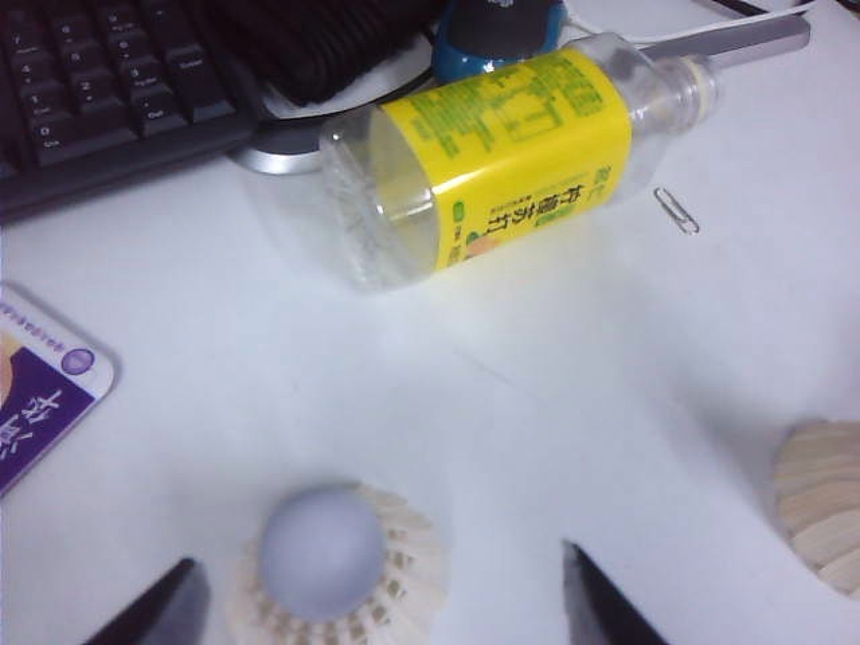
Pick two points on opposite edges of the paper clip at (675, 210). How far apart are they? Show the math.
True size ≈ 2.8 cm
Edge pixels: (654, 188), (696, 233)
Size in pixels = √((696 − 654)² + (233 − 188)²) = 62 px
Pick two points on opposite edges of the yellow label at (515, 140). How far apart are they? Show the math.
True size ≈ 6.0 cm
Edge pixels: (493, 73), (544, 225)
Size in pixels = √((544 − 493)² + (225 − 73)²) = 160 px
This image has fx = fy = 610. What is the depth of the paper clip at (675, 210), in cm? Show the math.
Depth = focal length × true size / size in pixels = 610 × 2.8 / 62 = 27.5 cm
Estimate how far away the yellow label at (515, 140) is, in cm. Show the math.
Depth = focal length × true size / size in pixels = 610 × 6.0 / 160 = 22.9 cm
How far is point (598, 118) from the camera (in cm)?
22.3
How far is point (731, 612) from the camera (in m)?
0.20
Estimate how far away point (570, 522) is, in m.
0.21
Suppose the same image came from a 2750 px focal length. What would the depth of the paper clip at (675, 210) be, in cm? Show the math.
Depth = focal length × true size / size in pixels = 2750 × 2.8 / 62 = 124.2 cm
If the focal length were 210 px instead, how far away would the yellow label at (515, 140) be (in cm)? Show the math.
Depth = focal length × true size / size in pixels = 210 × 6.0 / 160 = 7.9 cm
